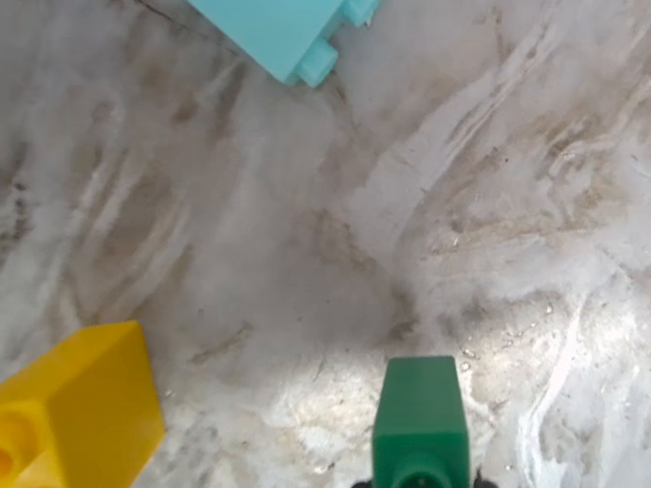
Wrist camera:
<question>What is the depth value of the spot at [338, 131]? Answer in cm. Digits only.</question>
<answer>12.9</answer>
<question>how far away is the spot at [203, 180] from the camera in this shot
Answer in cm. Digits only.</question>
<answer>13.7</answer>
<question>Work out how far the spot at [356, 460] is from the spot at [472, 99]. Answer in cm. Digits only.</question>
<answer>9.8</answer>
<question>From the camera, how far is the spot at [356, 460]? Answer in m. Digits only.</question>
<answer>0.149</answer>
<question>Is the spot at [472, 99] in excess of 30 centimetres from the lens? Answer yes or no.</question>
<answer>no</answer>
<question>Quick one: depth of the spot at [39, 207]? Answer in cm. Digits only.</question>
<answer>14.3</answer>
